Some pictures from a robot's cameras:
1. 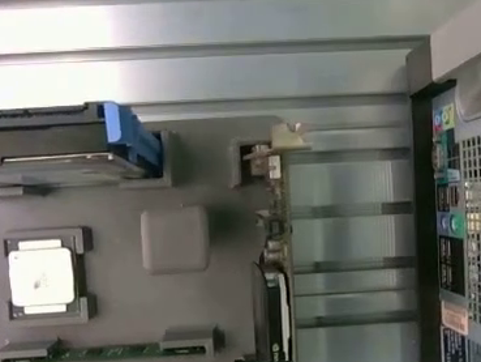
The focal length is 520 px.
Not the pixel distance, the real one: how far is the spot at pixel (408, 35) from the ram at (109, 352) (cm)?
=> Taking depth into account, the spot at pixel (408, 35) and the ram at (109, 352) are 30.8 cm apart.
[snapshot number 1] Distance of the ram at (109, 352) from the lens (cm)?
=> The ram at (109, 352) has a depth from the camera of 34.2 cm.
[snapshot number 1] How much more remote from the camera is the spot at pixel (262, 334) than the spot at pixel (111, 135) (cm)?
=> The difference in camera distance, the spot at pixel (262, 334) minus the spot at pixel (111, 135), is 9.6 cm.
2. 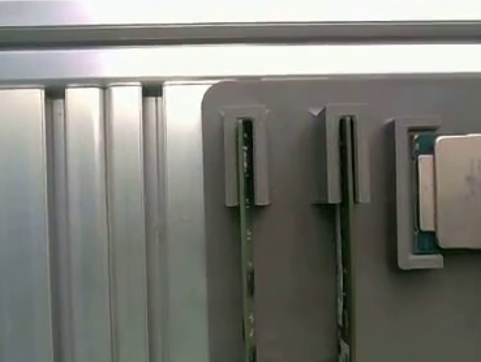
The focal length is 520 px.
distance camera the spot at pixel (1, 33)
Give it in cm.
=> Measured from the camera, the spot at pixel (1, 33) is 21.4 cm away.
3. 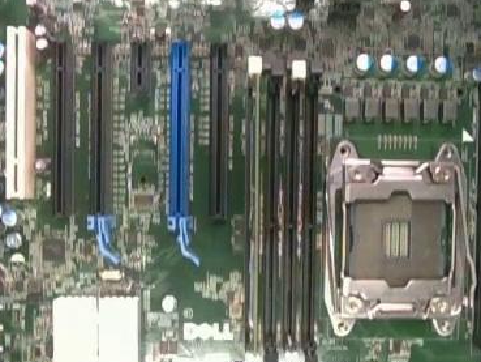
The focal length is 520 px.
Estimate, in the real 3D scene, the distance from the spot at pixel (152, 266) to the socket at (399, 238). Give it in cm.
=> The socket at (399, 238) lies at a distance from the spot at pixel (152, 266) of about 13.4 cm.
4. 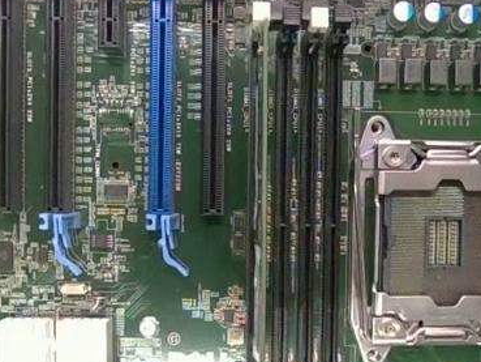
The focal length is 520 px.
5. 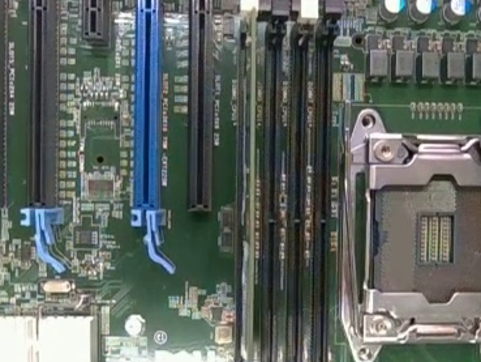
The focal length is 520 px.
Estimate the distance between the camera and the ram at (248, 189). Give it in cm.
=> In camera coordinates, the ram at (248, 189) has a depth of 20.6 cm.
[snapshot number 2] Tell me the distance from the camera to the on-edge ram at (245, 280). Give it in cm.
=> The distance from the camera to the on-edge ram at (245, 280) is 18.4 cm.
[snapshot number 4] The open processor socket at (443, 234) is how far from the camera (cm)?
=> The open processor socket at (443, 234) lies at roughly 21.0 cm from the camera.
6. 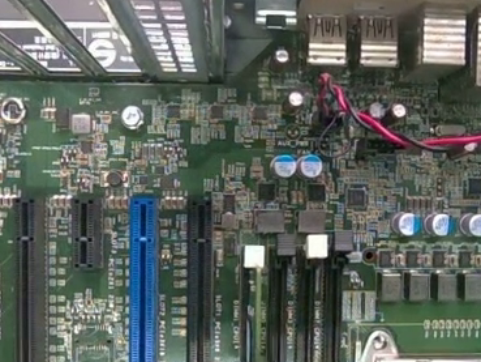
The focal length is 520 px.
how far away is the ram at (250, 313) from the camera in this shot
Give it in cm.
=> The camera is separated from the ram at (250, 313) by 18.9 cm.
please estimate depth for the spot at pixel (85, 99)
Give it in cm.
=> The spot at pixel (85, 99) sits 19.1 cm from the camera.
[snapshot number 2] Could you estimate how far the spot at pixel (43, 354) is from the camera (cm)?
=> By my estimate, the spot at pixel (43, 354) is 20.7 cm from the camera.
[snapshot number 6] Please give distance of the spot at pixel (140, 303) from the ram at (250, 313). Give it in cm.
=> The estimated distance from the ram at (250, 313) to the spot at pixel (140, 303) is 4.1 cm.
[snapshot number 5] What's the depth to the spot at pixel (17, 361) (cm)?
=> The scene depth at the spot at pixel (17, 361) is 19.1 cm.
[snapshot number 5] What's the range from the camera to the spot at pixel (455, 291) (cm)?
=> Measured from the camera, the spot at pixel (455, 291) is 20.5 cm away.
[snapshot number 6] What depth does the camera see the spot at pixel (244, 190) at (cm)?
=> The spot at pixel (244, 190) has a depth from the camera of 19.2 cm.
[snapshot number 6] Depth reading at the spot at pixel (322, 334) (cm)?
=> The spot at pixel (322, 334) sits 18.9 cm from the camera.
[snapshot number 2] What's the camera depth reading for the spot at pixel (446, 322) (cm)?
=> The range from the camera to the spot at pixel (446, 322) is 20.2 cm.
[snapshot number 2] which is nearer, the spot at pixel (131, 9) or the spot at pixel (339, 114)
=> Checking the spot at pixel (131, 9) against the spot at pixel (339, 114), the one with less depth is the spot at pixel (339, 114).
